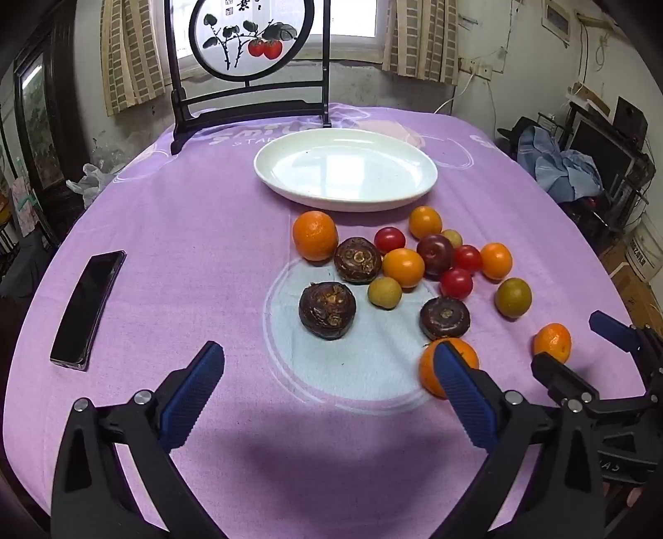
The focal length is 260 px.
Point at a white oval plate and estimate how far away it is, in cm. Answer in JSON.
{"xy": [332, 169], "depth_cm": 35.3}
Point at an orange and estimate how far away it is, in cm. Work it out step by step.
Pixel: (314, 229)
Opposite edges: (309, 211), (321, 260)
Size in pixels = sqrt((321 - 309)^2 + (260 - 211)^2) = 50 px
Real size: about 4.5 cm
Depth = focal length * real size / size in pixels = 260 * 4.5 / 50 = 23.4 cm
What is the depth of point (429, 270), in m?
0.22
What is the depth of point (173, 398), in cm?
6.4
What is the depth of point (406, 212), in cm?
29.6
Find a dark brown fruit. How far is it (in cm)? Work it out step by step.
Pixel: (327, 306)
Opposite edges: (300, 297), (353, 319)
Size in pixels = sqrt((353 - 300)^2 + (319 - 297)^2) = 57 px
Real size: about 4.2 cm
Depth = focal length * real size / size in pixels = 260 * 4.2 / 57 = 19.2 cm
